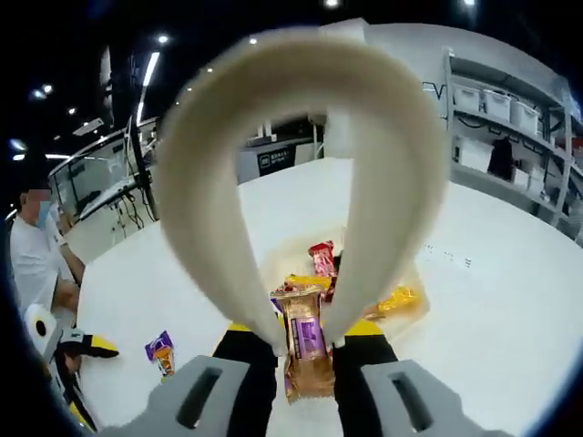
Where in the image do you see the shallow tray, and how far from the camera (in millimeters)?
[414,291], 186 millimeters

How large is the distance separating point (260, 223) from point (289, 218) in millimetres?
64

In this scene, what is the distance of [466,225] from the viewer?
1.147 feet

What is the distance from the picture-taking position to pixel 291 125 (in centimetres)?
251.7

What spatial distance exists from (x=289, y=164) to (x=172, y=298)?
7.144 ft

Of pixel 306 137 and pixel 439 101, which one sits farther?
pixel 306 137

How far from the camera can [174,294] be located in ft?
0.781

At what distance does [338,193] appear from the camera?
1.795 ft

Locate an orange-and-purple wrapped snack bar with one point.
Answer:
(304, 350)

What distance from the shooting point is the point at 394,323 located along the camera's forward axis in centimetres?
18.5

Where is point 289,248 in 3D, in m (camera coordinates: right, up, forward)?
(-0.021, -0.038, 0.324)

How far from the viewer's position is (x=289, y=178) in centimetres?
70.5

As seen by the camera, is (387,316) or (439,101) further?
(439,101)

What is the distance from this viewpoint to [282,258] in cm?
30.6

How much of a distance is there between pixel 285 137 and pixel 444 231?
2268 mm

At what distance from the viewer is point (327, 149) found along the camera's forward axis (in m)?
2.519

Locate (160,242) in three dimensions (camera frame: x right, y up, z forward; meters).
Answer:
(-0.336, -0.039, 0.368)

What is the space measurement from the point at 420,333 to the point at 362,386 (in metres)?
0.186

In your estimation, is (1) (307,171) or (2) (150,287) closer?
(2) (150,287)
